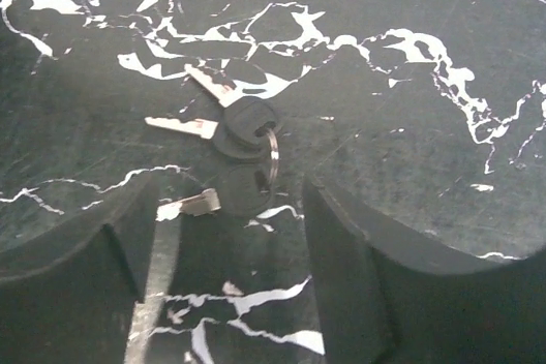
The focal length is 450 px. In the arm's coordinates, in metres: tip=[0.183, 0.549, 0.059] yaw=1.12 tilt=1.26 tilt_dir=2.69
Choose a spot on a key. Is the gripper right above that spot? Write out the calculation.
Key: at (204, 128)
Where the gripper would land: (216, 196)
Gap right in the picture ≈ -0.006 m
Gap up in the picture ≈ 0.028 m
Picture right, in the arm's axes = (cos(yaw), sin(yaw)) = (cos(1.12), sin(1.12)) = (0.436, 0.900)
Picture up, in the arm's axes = (-sin(yaw), cos(yaw)) = (-0.900, 0.436)
Move = gap right × picture right + gap up × picture up = -0.006 × (0.436, 0.900) + 0.028 × (-0.900, 0.436) = (-0.028, 0.007) m
Goal = tip + move = (0.183, 0.549) + (-0.028, 0.007) = (0.155, 0.556) m
Distance to move = √((-0.028)² + 0.007²) = 0.029 m
Lined up (within 0.02 m)? 0.029 ≥ 0.02, so no
